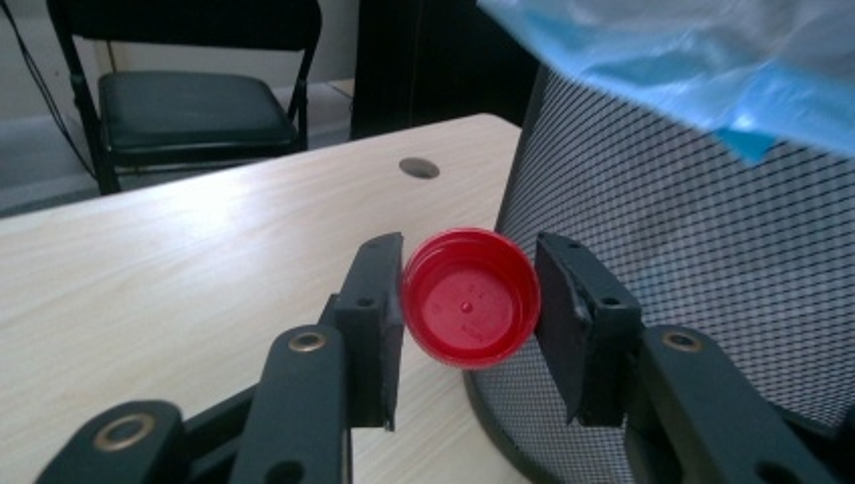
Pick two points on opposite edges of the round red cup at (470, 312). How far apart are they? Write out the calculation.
Real size ≈ 3.0 cm
Edge pixels: (470, 228), (470, 368)
Size in the image = 368 - 228 = 140 px
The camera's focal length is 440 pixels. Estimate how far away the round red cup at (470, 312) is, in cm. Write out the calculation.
Depth = focal length · real size / size in the image = 440 · 3.0 / 140 = 9.4 cm
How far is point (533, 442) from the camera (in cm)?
24.2
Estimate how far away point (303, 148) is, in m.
1.113
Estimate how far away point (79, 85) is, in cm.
81.0
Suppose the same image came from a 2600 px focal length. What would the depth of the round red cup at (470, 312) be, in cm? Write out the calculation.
Depth = focal length · real size / size in the image = 2600 · 3.0 / 140 = 55.7 cm
